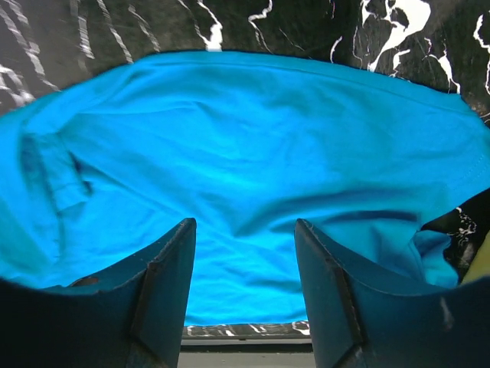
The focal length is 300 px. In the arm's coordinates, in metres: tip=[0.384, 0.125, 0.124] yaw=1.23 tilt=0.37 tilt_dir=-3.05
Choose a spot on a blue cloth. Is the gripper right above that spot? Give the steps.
Blue cloth: pixel (246, 143)
Spot straight below the gripper: (267, 142)
Gap right in the picture ≈ -0.017 m
Gap up in the picture ≈ -0.002 m
Picture right, in the arm's axes = (cos(yaw), sin(yaw)) = (cos(1.23), sin(1.23)) = (0.334, 0.942)
Picture up, in the arm's axes = (-sin(yaw), cos(yaw)) = (-0.942, 0.334)
Move = gap right × picture right + gap up × picture up = -0.017 × (0.334, 0.942) + (-0.002) × (-0.942, 0.334) = (-0.004, -0.017) m
Goal = tip + move = (0.384, 0.125) + (-0.004, -0.017) = (0.380, 0.108) m
Length of the move = √((-0.004)² + (-0.017)²) = 0.017 m
Lined up (within 0.02 m)? 0.017 < 0.02, so yes
